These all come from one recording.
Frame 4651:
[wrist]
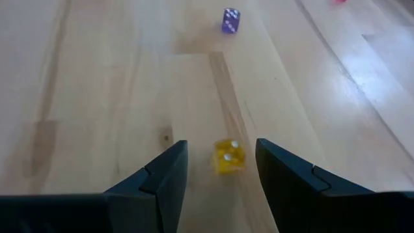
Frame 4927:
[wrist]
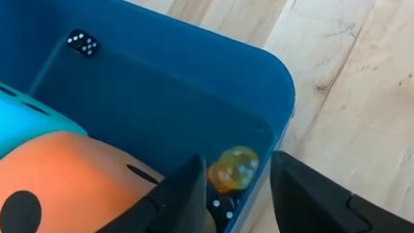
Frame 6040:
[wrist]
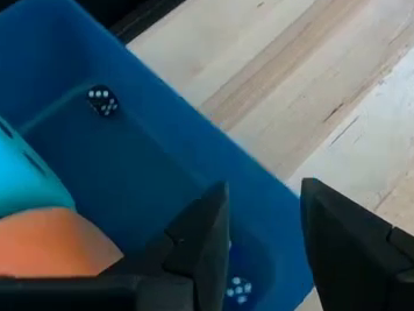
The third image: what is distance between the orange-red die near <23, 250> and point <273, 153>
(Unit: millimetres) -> About 136 millimetres
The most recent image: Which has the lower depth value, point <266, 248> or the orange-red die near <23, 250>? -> The orange-red die near <23, 250>
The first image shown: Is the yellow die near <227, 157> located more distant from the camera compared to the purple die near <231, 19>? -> No
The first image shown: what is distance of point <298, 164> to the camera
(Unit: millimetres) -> About 76 millimetres
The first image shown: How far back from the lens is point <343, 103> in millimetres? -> About 148 millimetres
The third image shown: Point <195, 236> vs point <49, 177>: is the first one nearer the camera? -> Yes
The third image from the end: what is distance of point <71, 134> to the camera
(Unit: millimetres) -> About 119 millimetres
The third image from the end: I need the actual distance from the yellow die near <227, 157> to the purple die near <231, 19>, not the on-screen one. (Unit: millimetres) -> About 116 millimetres
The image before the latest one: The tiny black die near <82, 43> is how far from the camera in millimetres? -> About 217 millimetres
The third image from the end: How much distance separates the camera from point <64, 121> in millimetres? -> About 122 millimetres
